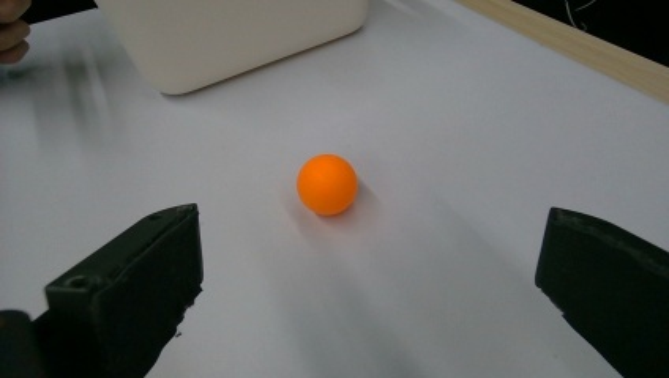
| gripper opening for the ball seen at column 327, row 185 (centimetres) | 3.9 |
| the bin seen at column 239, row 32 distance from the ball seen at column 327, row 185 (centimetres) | 18.5 |
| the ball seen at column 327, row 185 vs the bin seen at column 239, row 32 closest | ball |
